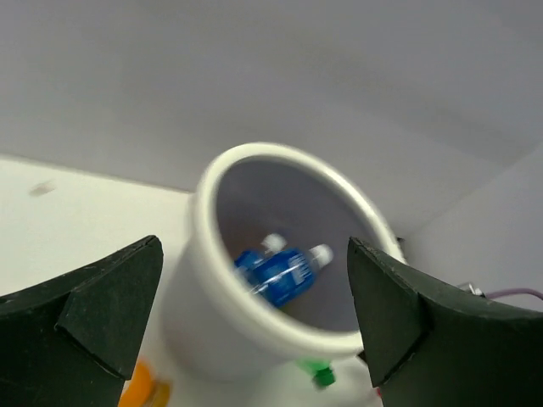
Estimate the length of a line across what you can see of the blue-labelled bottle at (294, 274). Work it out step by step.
Physical span ~ 5.9 cm
Opposite edges: (280, 252), (305, 291)
Apparent span = sqrt((305 - 280)**2 + (291 - 252)**2) = 46 px
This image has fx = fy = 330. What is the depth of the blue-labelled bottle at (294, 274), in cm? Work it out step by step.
Depth = focal length * physical span / apparent span = 330 * 5.9 / 46 = 42.3 cm
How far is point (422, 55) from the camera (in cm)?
50.0
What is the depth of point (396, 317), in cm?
9.2
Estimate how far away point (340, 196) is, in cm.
44.1
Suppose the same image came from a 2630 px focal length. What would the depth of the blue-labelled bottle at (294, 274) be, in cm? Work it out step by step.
Depth = focal length * physical span / apparent span = 2630 * 5.9 / 46 = 337.3 cm
